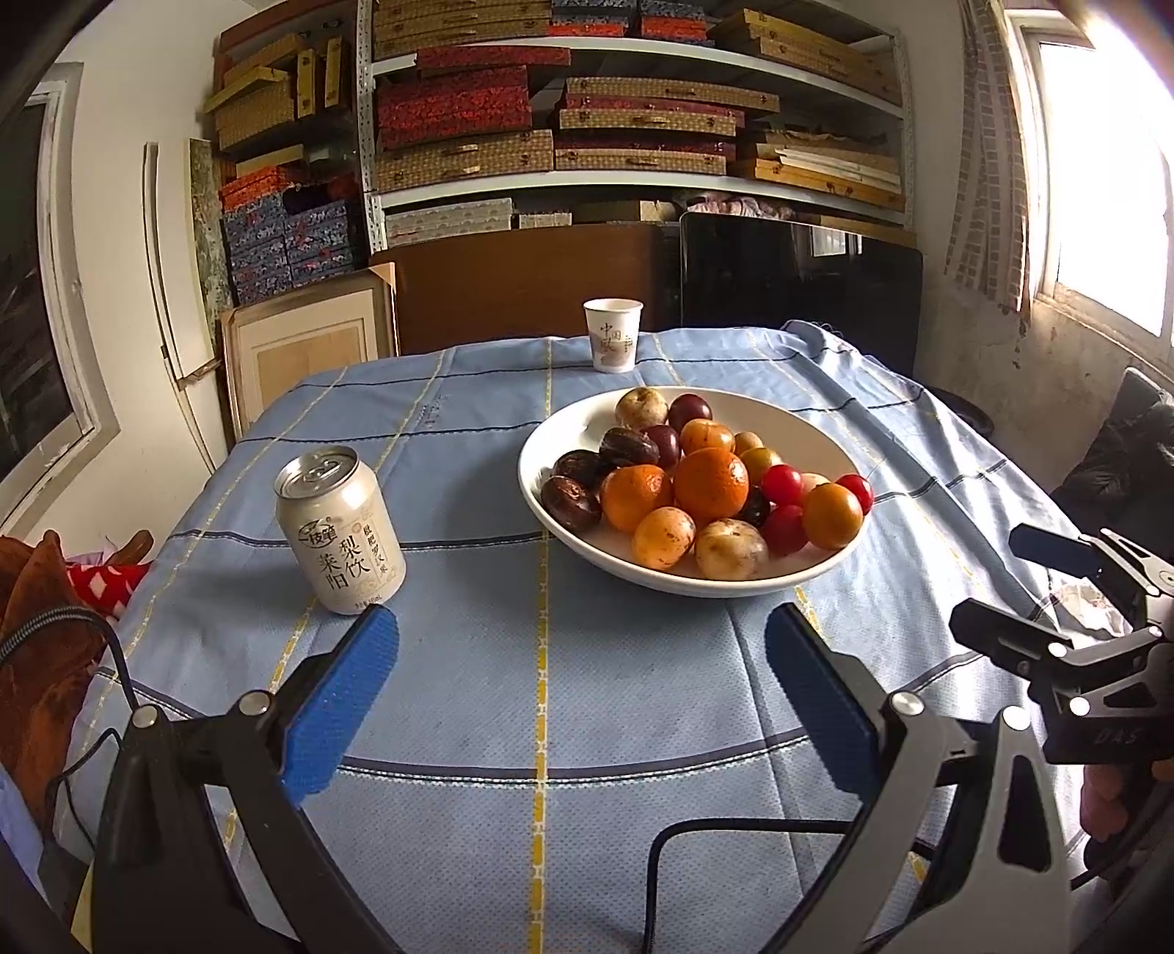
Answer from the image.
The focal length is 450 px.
> Suppose the camera faces due south. Is the silver can at column 332, row 511 on the east or west side of the white paper cup at column 613, row 319?
[A] east
[B] west
[A] east
> For a time-of-flight sensor at the lens, would the dark brown round fruit at column 569, row 501 or the white paper cup at column 613, row 319 return its echo later? Choose the white paper cup at column 613, row 319 or the dark brown round fruit at column 569, row 501.
[A] the dark brown round fruit
[B] the white paper cup
[B] the white paper cup
> If the silver can at column 332, row 511 were put where the white paper cup at column 613, row 319 is and the white paper cup at column 613, row 319 where the silver can at column 332, row 511 is, would the white paper cup at column 613, row 319 be moving toward the camera?
[A] no
[B] yes
[B] yes
